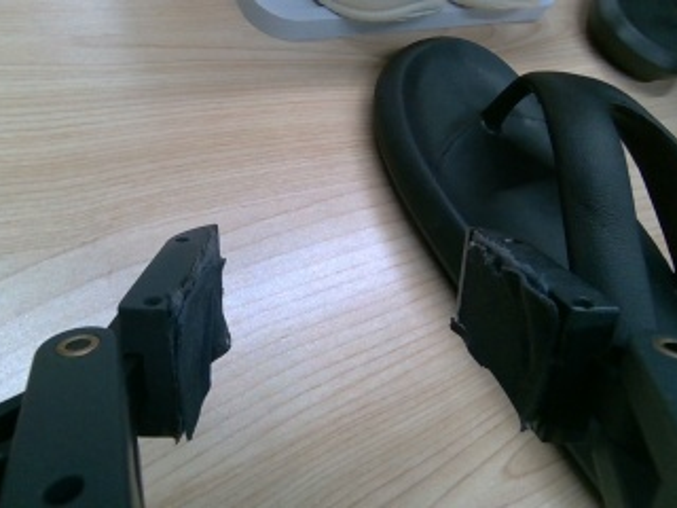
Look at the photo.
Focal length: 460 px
- Given 0.04 metres, is the surface at (x=629, y=481) nearer the camera than that?
= No
- Could you check if the surface at (x=642, y=26) is closer to the camera than 0.67 metres?
= Yes
- How do the surface at (x=572, y=473) and the surface at (x=250, y=371) compare, which is closer to the camera?
= surface at (x=250, y=371)
- Determine whether the surface at (x=47, y=318) is positioned at a distance of less than 0.097 metres from the camera.
= No
- Please report the distance between the lens and the surface at (x=661, y=278). I need it in metres.
= 0.22
- What distance separates the surface at (x=392, y=197) from the camera? I need it in metres.
= 0.21
- Between the surface at (x=629, y=481) and the surface at (x=661, y=278), what's the distance? I need it in metres.
= 0.19
